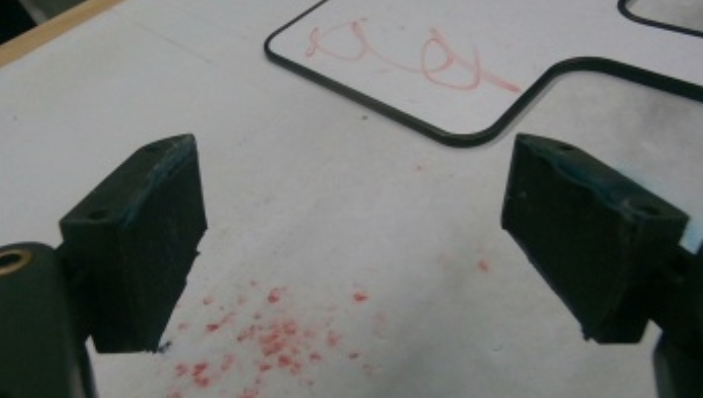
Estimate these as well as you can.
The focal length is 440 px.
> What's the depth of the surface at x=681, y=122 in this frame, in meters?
Close to 0.189 meters.
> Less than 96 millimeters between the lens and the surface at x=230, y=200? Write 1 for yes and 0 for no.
0
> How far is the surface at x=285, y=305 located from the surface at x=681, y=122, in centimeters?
That's roughly 17.9 centimeters.
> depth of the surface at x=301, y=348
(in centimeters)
Estimated at 15.3 centimeters.
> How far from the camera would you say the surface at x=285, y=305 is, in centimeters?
It's about 16.4 centimeters away.
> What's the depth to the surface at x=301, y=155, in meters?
0.212 meters or so.
